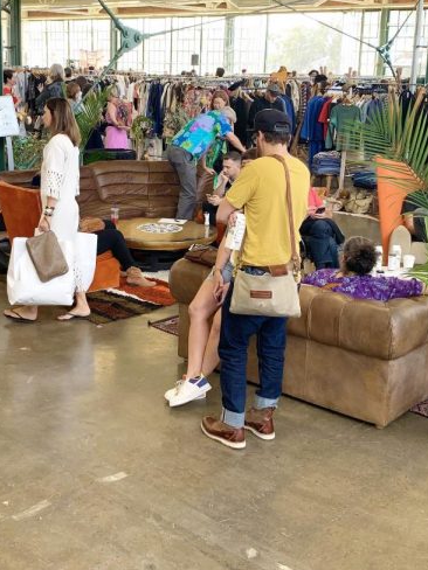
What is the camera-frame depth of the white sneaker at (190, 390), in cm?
378.3
